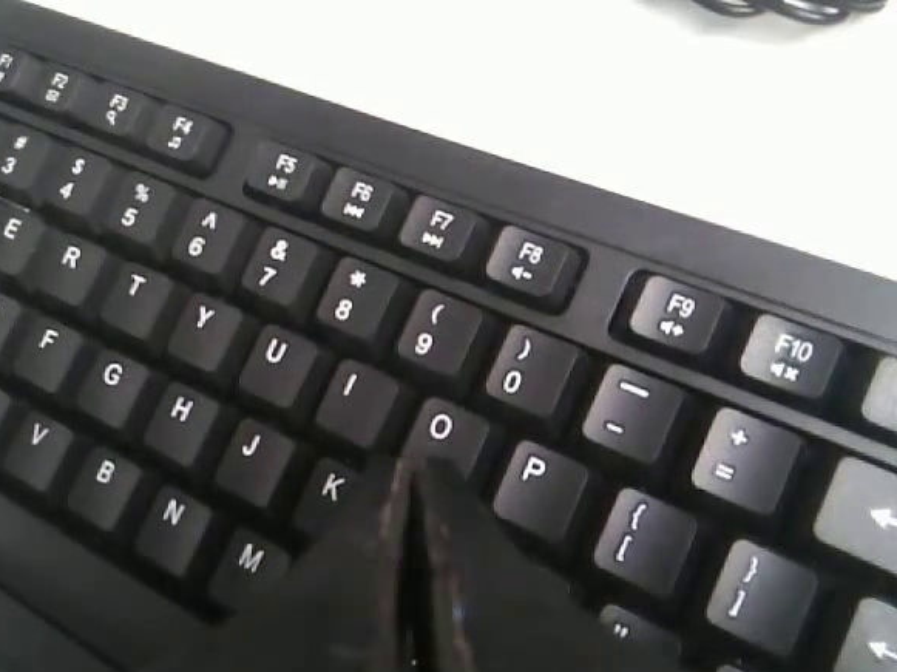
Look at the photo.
fingertip-to-keyboard at (206, 286) lateral offset:
0.044 m to the left
